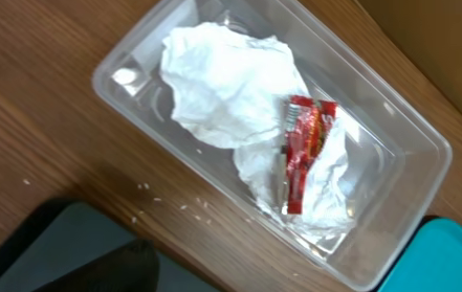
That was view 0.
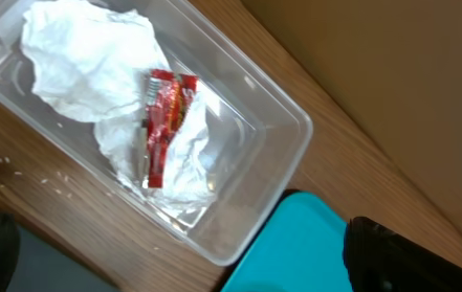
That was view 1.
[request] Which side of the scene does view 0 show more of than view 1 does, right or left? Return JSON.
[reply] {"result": "left"}
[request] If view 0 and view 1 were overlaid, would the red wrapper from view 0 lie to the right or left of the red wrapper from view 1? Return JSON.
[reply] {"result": "right"}
